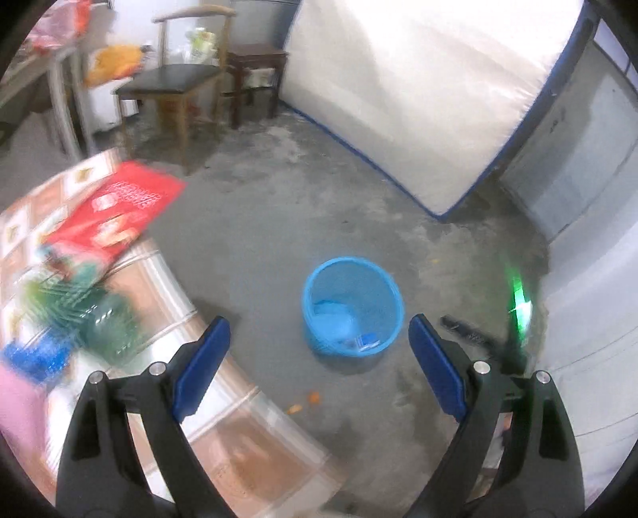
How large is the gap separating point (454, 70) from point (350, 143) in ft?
2.392

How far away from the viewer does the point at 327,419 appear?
0.577 metres

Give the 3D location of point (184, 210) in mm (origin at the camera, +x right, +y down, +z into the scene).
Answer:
(-517, -168, 819)

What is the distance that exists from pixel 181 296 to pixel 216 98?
109.6 cm

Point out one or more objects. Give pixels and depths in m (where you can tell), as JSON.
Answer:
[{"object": "blue mesh waste basket", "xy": [319, 307]}, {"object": "dark stool", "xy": [255, 72], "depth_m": 0.941}, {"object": "mattress", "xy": [419, 100], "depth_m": 0.924}, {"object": "red packet", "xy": [116, 211], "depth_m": 0.235}, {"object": "green plastic bottle", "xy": [100, 319]}, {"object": "chair", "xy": [176, 80], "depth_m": 0.631}]

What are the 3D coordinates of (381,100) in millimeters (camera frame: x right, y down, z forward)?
(304, -779, 1041)

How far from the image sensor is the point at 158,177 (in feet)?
0.944

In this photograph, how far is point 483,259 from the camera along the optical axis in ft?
3.743

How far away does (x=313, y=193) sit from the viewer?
1.036 m

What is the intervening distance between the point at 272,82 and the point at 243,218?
815mm

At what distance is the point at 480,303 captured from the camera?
37.96 inches

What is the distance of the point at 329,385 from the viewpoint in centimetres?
63.7

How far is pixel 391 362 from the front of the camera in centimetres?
72.0

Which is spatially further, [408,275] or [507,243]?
[507,243]

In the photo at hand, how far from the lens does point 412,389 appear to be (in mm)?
682

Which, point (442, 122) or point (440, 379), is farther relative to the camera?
point (442, 122)

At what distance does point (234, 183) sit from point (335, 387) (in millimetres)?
850
